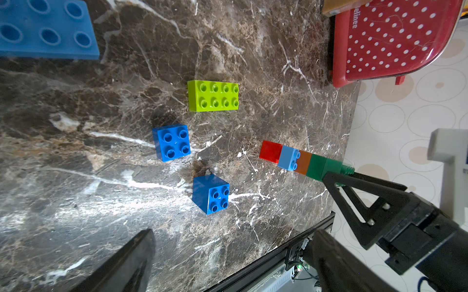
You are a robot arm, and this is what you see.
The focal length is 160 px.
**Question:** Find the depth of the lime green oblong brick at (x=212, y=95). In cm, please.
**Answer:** 19.2 centimeters

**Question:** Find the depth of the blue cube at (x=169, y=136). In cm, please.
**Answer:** 16.6 centimeters

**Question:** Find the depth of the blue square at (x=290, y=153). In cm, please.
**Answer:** 23.8 centimeters

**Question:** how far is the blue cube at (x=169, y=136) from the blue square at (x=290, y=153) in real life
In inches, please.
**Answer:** 6.5 inches

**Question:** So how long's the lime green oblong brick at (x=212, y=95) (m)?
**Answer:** 0.065 meters

